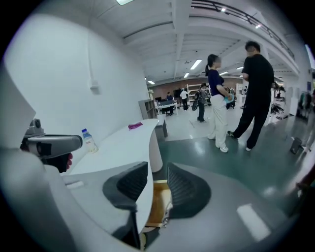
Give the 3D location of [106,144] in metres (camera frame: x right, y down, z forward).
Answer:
(-0.463, 0.170, 0.564)

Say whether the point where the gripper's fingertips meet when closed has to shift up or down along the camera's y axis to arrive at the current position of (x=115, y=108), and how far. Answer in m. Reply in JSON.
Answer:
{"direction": "up", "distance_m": 0.278}

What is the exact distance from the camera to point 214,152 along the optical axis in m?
1.106

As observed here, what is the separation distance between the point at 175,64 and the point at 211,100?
322.8 cm

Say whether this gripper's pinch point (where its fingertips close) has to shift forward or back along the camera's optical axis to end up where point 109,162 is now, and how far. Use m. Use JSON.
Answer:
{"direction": "forward", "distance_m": 0.251}

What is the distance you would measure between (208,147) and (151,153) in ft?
3.782

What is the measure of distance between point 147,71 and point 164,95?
225.4 cm

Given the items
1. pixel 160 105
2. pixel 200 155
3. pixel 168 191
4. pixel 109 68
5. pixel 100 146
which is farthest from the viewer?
pixel 160 105

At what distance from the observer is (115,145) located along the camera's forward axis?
0.527 metres

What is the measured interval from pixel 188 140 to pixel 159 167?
1012 millimetres

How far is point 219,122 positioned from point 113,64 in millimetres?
1962

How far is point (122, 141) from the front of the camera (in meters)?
0.572

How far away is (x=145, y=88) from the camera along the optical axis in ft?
7.236

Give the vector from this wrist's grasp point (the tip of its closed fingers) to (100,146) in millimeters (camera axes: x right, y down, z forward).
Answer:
(-508, 134, 435)

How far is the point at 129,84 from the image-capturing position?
1.288 meters

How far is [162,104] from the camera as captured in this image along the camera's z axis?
4.488 metres

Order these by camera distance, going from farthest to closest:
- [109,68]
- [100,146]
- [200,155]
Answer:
[200,155] > [109,68] > [100,146]

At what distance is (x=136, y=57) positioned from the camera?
5.512 feet

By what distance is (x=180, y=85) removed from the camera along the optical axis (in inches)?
195.52

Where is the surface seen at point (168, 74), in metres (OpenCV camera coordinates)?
(0.678, -3.571, 4.659)

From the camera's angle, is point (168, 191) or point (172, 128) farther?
point (172, 128)

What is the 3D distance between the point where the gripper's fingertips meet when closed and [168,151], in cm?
149.3

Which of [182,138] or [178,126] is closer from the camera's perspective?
[182,138]

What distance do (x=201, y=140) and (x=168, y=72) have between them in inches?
178.22

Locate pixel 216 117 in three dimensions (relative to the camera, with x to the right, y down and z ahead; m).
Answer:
(1.023, -0.130, 1.116)

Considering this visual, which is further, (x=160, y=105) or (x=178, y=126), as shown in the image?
(x=160, y=105)

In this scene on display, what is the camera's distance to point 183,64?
3188 millimetres
